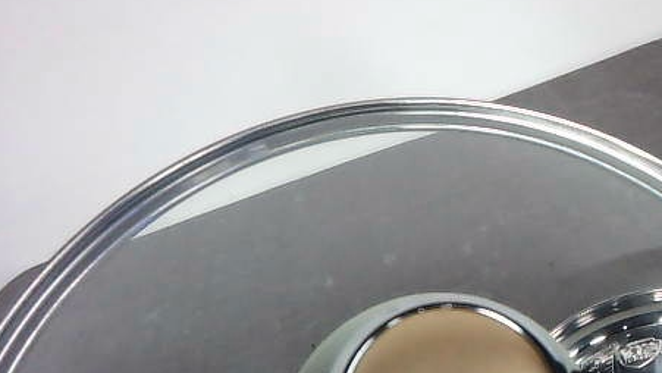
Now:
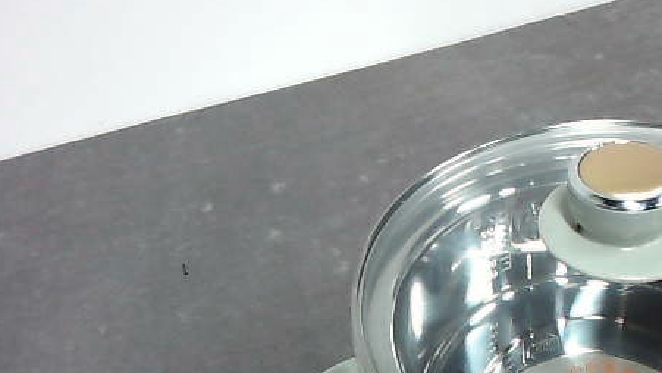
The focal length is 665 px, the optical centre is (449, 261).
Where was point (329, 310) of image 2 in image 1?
out of view
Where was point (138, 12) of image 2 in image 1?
[256, 97]
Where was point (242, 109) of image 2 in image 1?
[352, 170]
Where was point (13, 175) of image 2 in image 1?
[161, 248]
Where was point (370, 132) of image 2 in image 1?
[471, 195]
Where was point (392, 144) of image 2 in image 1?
[492, 209]
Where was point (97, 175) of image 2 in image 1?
[232, 248]
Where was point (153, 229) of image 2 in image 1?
[284, 307]
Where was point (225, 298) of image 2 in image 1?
out of view
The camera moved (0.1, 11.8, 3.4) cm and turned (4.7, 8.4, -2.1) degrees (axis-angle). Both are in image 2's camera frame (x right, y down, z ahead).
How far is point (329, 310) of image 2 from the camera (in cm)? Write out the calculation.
In image 1: out of view, so can't triangulate
Depth ~ 49.1 cm
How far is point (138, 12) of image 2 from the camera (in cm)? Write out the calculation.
In image 1: (256, 97)
Lens distortion: small
Corrected for the turn = (256, 97) rotated by (-4.7, -8.4, 2.1) degrees = (155, 138)
Shift in y = 138 - 12 = 126 px
Pixels from centre = 138 - 261 = -123 px
Depth = (focal length * move down - pixels from centre * move ahead) / shift = (665 * 11.8 - (-123) * 3.4) / 126 = (7847 - (-418.2)) / 126 = 8265.2 / 126 = 65.6 cm
